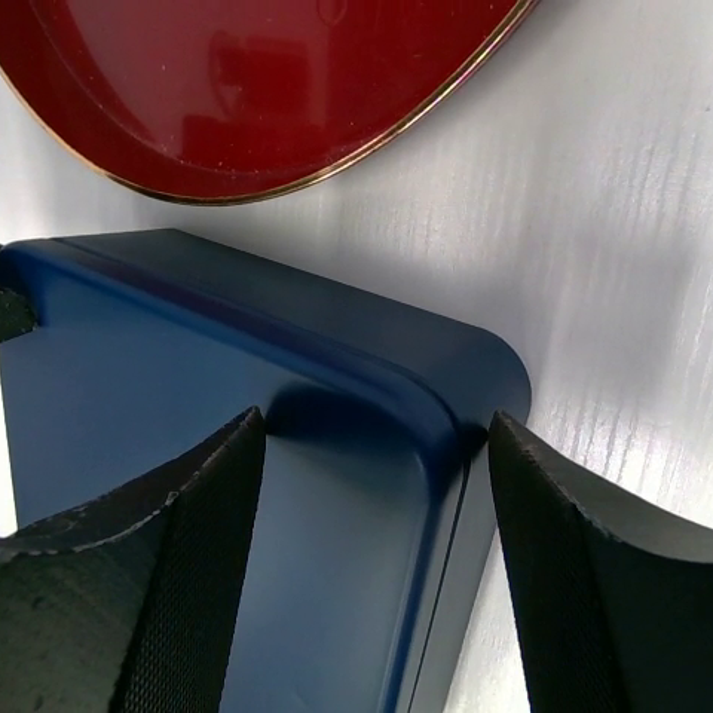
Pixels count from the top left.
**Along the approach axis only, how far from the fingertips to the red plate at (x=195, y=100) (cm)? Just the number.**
13

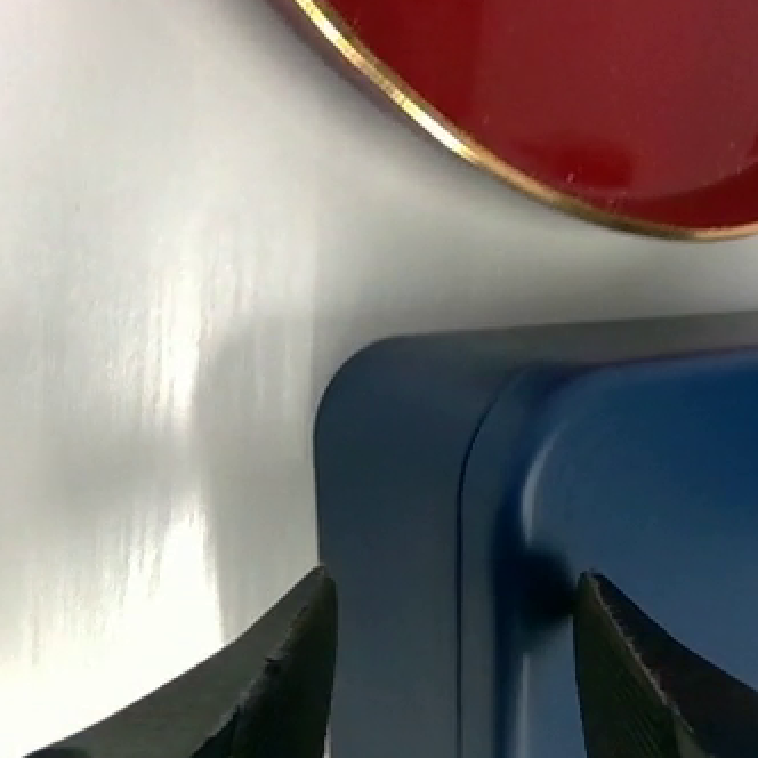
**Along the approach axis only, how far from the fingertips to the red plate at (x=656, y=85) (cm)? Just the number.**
14

